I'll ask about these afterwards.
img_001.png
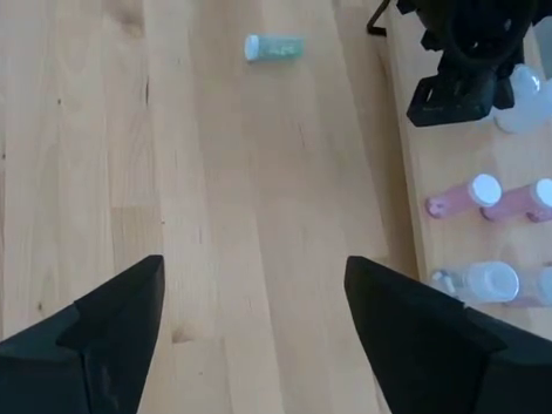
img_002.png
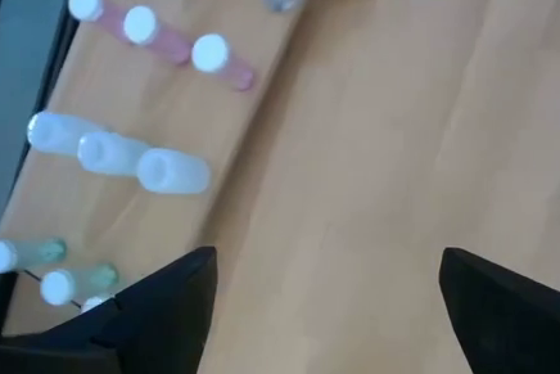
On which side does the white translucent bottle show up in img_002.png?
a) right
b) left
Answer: b
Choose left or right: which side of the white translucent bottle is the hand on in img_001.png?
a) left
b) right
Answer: a
